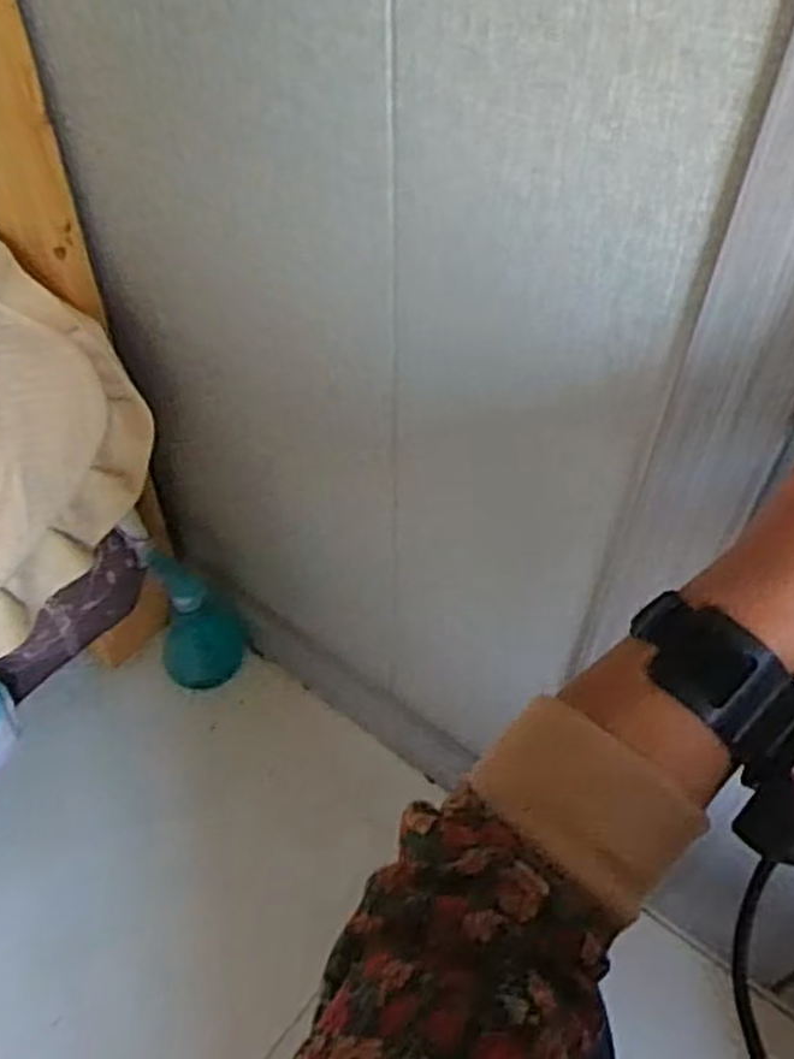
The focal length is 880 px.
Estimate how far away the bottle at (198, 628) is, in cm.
101.8
